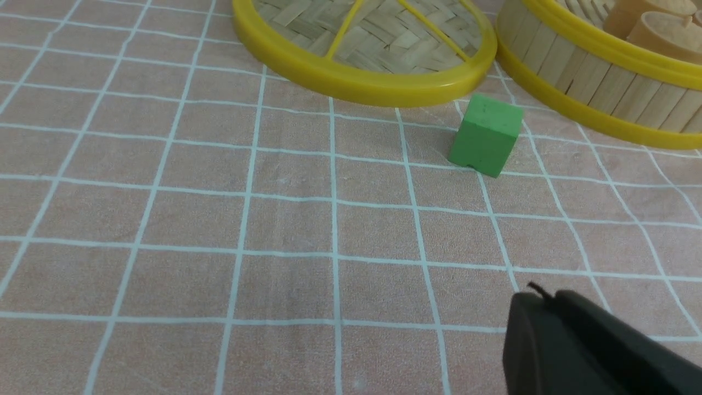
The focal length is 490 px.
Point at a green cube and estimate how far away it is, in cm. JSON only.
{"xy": [485, 135], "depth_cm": 30.4}
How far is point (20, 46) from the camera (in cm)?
32.6
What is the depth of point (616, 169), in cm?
34.9
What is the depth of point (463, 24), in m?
0.417
